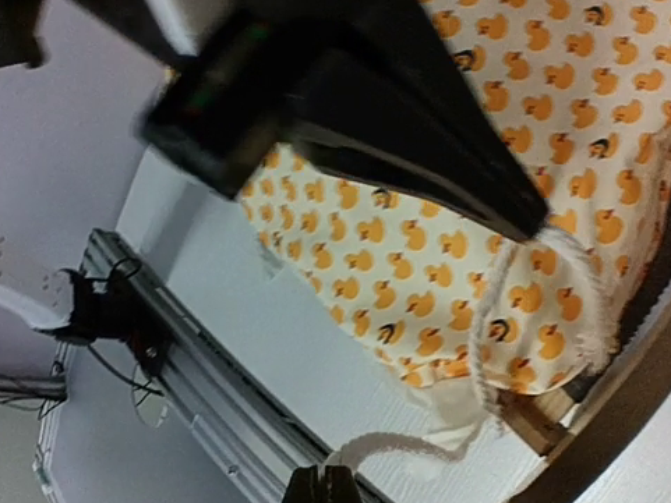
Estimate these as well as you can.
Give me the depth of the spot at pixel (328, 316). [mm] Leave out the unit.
447
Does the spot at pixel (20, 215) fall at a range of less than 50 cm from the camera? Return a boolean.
False
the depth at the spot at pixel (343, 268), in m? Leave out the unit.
0.276
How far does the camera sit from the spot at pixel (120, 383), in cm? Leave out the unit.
64.5
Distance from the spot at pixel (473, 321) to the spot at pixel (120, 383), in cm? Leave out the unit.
59.0
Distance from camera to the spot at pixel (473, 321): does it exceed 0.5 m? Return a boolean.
False
